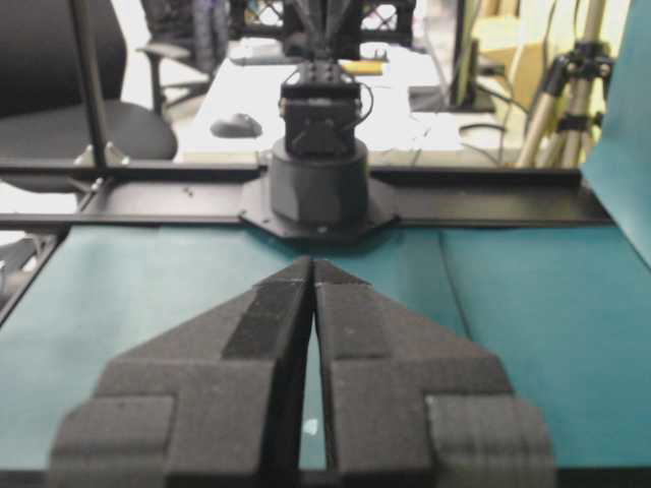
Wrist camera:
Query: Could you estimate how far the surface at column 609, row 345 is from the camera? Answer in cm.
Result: The surface at column 609, row 345 sits 56.1 cm from the camera.
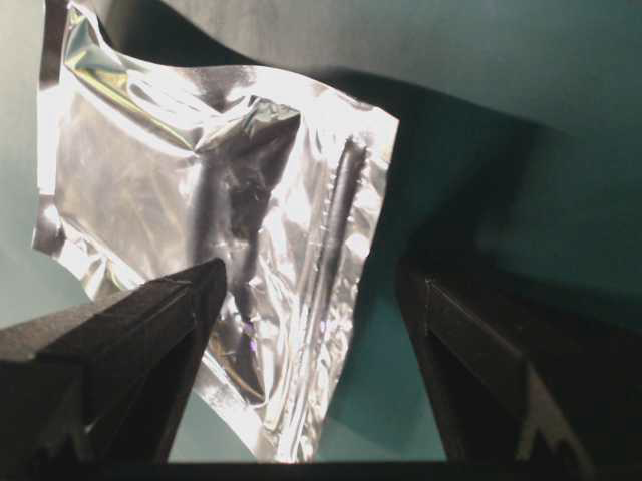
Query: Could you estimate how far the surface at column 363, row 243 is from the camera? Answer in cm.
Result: The surface at column 363, row 243 sits 15.6 cm from the camera.
